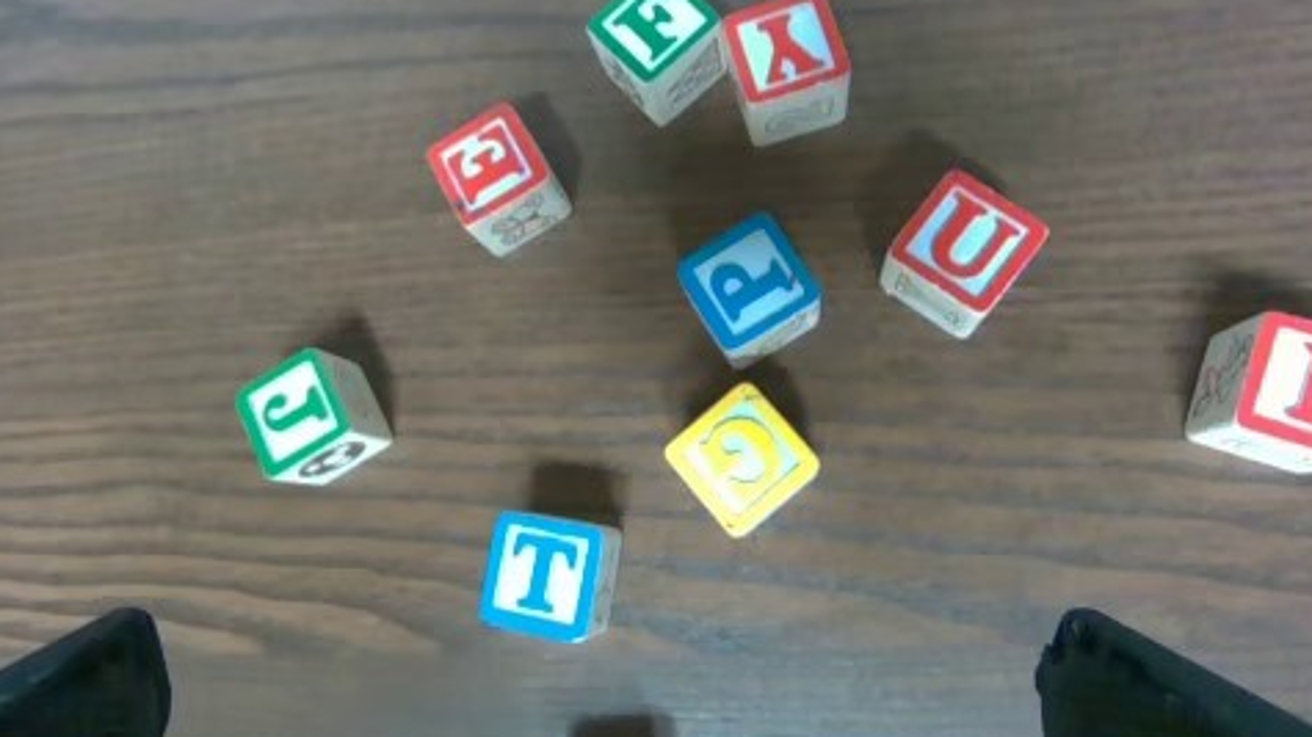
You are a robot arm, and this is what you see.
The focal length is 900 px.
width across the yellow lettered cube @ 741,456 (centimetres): 3
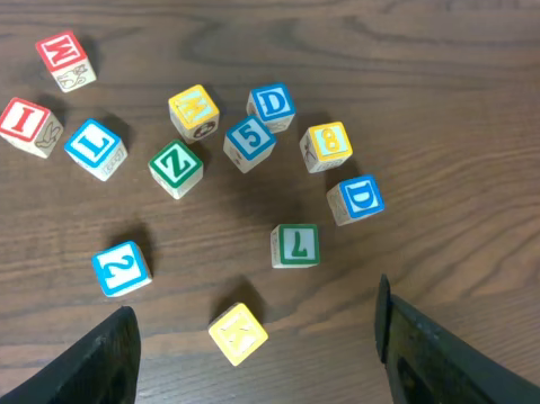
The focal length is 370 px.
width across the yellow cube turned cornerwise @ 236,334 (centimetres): 3
